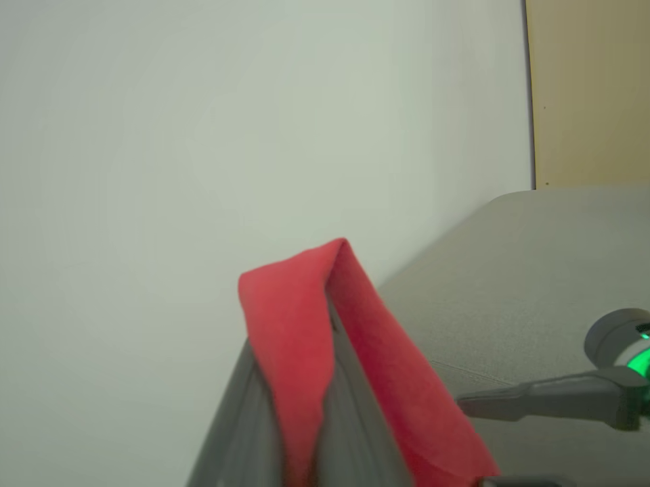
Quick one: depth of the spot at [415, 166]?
0.896 metres
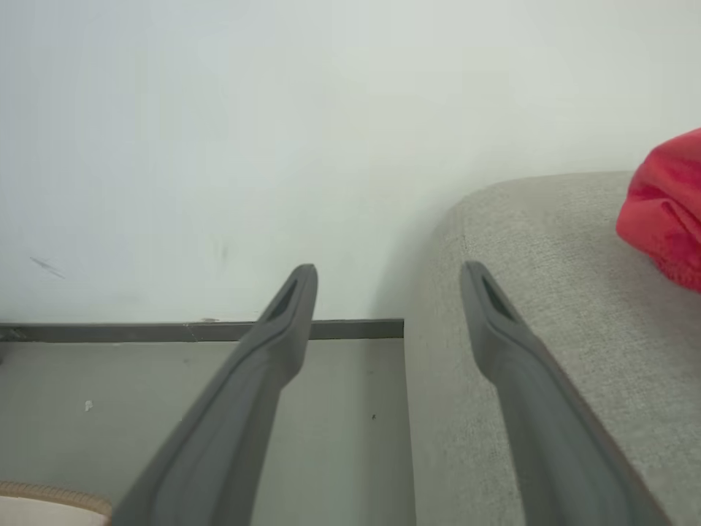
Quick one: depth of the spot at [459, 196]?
0.398 metres
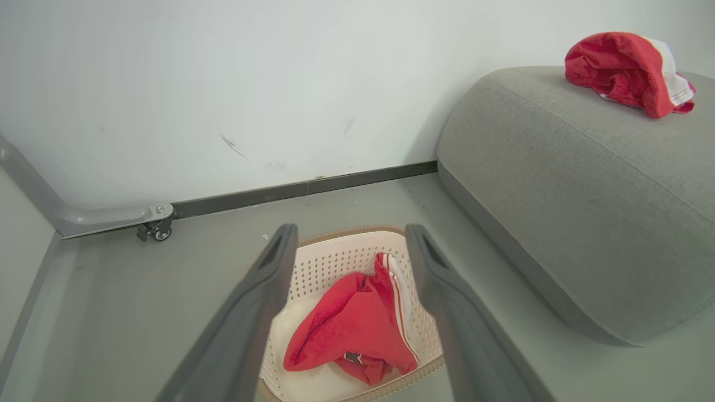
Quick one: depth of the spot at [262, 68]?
0.494 metres
